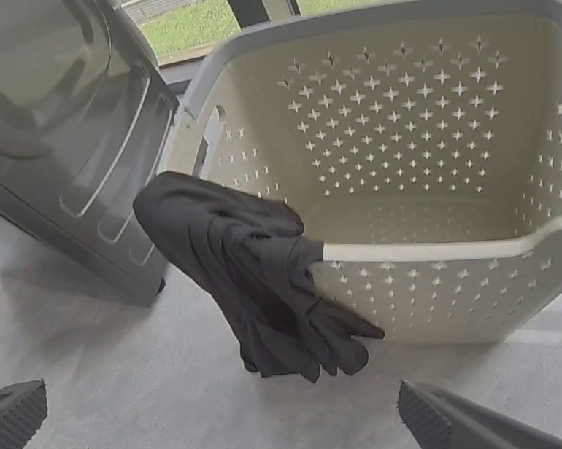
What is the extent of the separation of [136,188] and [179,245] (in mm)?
353

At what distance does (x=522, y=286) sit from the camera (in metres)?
0.283

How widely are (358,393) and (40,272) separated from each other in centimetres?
58.6

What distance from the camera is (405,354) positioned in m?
0.514

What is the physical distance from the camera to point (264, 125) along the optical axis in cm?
48.4

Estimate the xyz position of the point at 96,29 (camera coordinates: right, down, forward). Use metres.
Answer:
(-0.272, -0.298, 0.485)

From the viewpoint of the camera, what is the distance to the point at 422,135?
48.5 centimetres

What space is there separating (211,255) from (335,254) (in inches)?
3.59

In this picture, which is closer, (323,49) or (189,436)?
(323,49)

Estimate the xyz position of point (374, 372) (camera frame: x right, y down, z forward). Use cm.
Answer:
(13.4, 20.5, 51.6)

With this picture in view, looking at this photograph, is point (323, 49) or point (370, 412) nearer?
point (323, 49)

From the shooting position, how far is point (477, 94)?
408 mm

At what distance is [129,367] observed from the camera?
622 mm

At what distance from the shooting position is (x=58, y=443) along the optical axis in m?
0.579

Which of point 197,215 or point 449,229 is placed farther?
point 449,229

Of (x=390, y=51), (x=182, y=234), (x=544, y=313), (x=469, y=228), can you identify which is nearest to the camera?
(x=182, y=234)

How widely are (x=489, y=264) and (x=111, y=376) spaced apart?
0.633 metres

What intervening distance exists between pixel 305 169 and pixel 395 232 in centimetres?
17.5

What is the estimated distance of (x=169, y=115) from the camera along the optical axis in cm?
67.5

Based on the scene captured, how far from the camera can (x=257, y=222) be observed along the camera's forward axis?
30.7 cm

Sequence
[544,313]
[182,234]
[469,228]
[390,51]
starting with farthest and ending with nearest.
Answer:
[469,228], [544,313], [390,51], [182,234]

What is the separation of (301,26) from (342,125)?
0.154 m

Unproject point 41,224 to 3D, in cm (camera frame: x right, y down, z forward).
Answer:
(-30.1, 0.3, 42.2)
